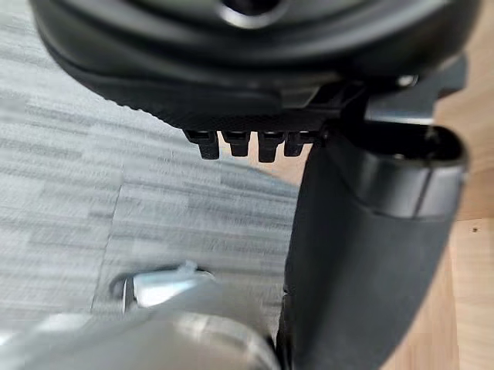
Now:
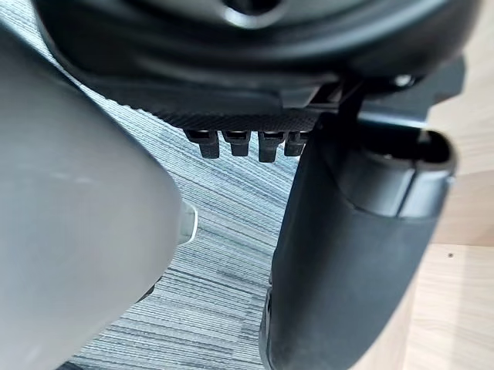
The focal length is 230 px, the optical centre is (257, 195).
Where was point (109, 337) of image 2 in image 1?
out of view
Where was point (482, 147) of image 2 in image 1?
hidden
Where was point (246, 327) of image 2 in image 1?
hidden
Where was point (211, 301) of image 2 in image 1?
hidden
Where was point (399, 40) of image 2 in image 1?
on the gripper
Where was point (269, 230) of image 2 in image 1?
hidden
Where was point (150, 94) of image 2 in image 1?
on the gripper
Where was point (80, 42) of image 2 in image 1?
on the gripper
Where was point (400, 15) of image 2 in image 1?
on the gripper
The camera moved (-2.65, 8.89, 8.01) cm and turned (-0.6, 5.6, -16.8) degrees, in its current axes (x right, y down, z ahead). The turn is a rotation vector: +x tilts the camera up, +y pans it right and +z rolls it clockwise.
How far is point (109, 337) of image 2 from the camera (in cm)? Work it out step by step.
Same point in image 1: out of view, so can't triangulate
Depth by eye ≈ 41.0 cm
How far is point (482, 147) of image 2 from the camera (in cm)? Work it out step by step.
Same point in image 1: hidden, so can't triangulate
Depth by eye ≈ 31.7 cm
